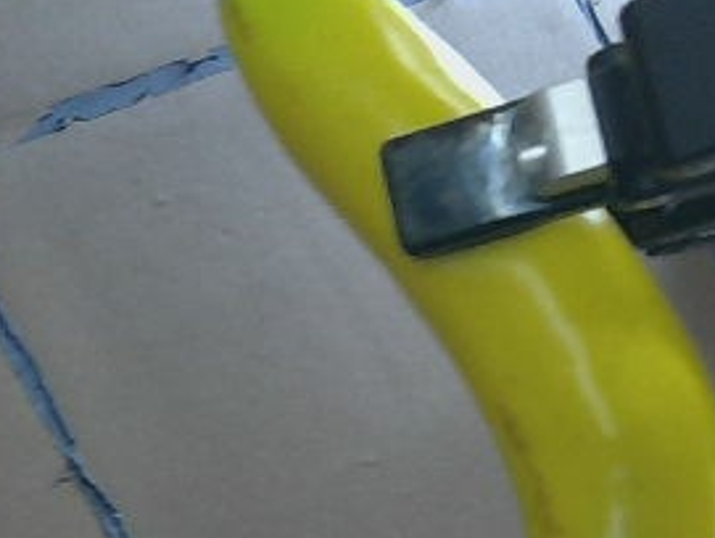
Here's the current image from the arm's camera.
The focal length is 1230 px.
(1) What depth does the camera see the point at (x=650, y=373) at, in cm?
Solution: About 22.6 centimetres
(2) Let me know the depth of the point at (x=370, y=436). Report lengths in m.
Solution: About 0.471 metres
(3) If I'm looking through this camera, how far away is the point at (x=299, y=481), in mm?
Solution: About 442 millimetres
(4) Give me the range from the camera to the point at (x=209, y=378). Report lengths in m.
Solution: About 0.434 metres
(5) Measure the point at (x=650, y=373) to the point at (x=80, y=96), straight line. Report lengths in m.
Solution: About 0.279 metres
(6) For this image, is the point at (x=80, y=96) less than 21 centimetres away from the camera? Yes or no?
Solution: No
